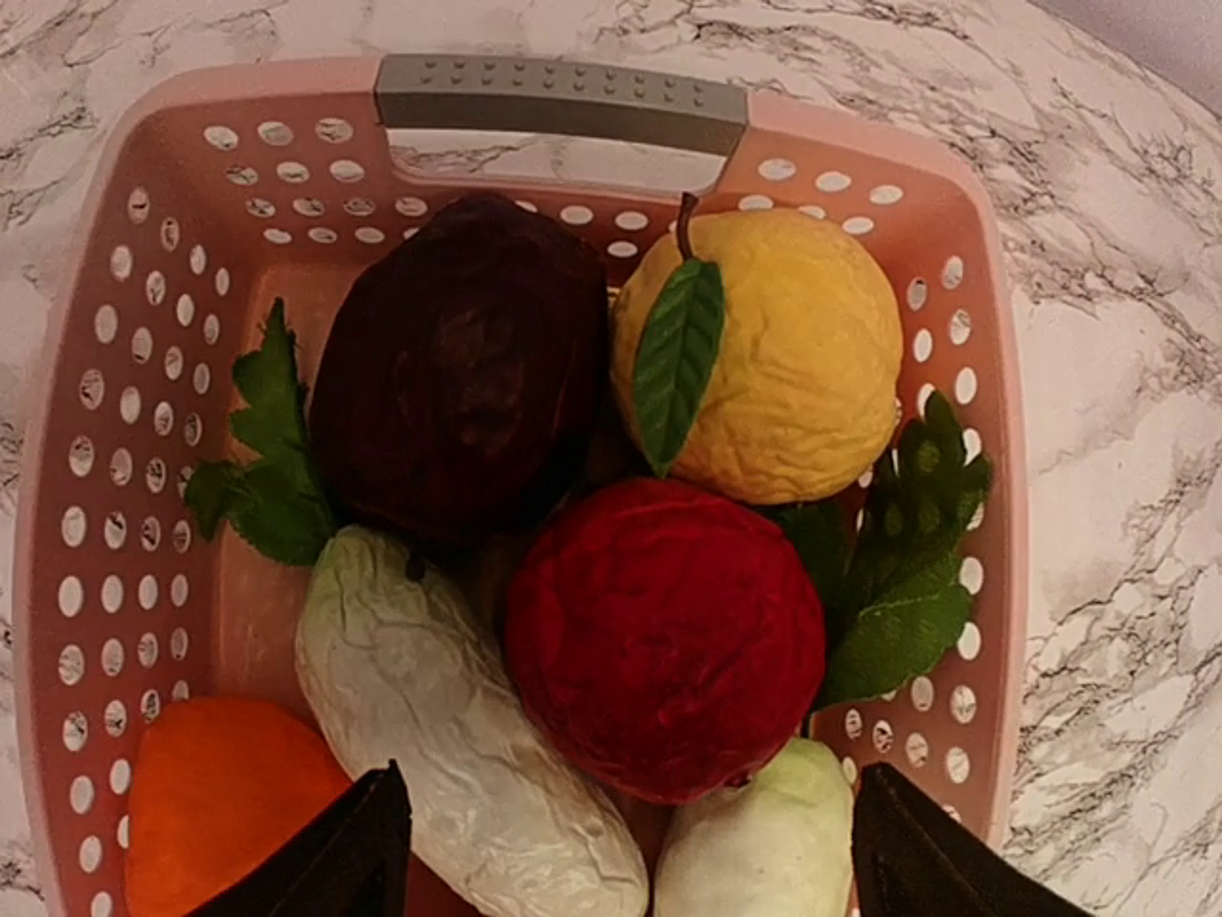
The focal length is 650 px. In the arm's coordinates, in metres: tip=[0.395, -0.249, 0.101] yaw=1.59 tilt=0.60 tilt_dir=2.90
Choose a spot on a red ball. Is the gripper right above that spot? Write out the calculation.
Red ball: pixel (659, 642)
Spot straight below the gripper: (608, 763)
Offset right in the picture ≈ 0.009 m
Offset up in the picture ≈ 0.025 m
Picture right, in the arm's axes = (cos(yaw), sin(yaw)) = (cos(1.59), sin(1.59)) = (-0.019, 1.000)
Picture up, in the arm's axes = (-sin(yaw), cos(yaw)) = (-1.000, -0.019)
Move = offset right × picture right + offset up × picture up = 0.009 × (-0.019, 1.000) + 0.025 × (-1.000, -0.019) = (-0.025, 0.009) m
Goal = tip + move = (0.395, -0.249) + (-0.025, 0.009) = (0.370, -0.240) m
Distance to move = √((-0.025)² + 0.009²) = 0.027 m
Lined up (within 0.02 m)? 0.027 ≥ 0.02, so no
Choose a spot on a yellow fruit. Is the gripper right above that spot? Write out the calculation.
Yellow fruit: pixel (785, 354)
Spot straight below the gripper: (608, 763)
Offset right in the picture ≈ 0.036 m
Offset up in the picture ≈ 0.079 m
Picture right, in the arm's axes = (cos(yaw), sin(yaw)) = (cos(1.59), sin(1.59)) = (-0.019, 1.000)
Picture up, in the arm's axes = (-sin(yaw), cos(yaw)) = (-1.000, -0.019)
Move = offset right × picture right + offset up × picture up = 0.036 × (-0.019, 1.000) + 0.079 × (-1.000, -0.019) = (-0.080, 0.034) m
Goal = tip + move = (0.395, -0.249) + (-0.080, 0.034) = (0.315, -0.215) m
Distance to move = √((-0.080)² + 0.034²) = 0.087 m
Lined up (within 0.02 m)? 0.087 ≥ 0.02, so no
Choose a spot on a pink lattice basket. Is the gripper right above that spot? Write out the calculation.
Pink lattice basket: pixel (115, 383)
Spot straight below the gripper: (608, 763)
Offset right in the picture ≈ -0.112 m
Offset up in the picture ≈ 0.078 m
Picture right, in the arm's axes = (cos(yaw), sin(yaw)) = (cos(1.59), sin(1.59)) = (-0.019, 1.000)
Picture up, in the arm's axes = (-sin(yaw), cos(yaw)) = (-1.000, -0.019)
Move = offset right × picture right + offset up × picture up = -0.112 × (-0.019, 1.000) + 0.078 × (-1.000, -0.019) = (-0.076, -0.113) m
Goal = tip + move = (0.395, -0.249) + (-0.076, -0.113) = (0.319, -0.362) m
Distance to move = √((-0.076)² + (-0.113)²) = 0.136 m
Lined up (within 0.02 m)? 0.136 ≥ 0.02, so no
